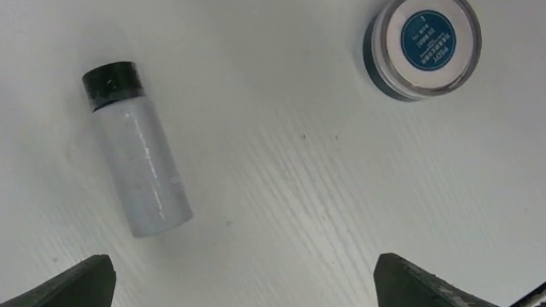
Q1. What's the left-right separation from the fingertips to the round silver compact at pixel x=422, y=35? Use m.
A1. 0.103 right

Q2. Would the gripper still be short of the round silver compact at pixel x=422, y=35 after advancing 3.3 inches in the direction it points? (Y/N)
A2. Y

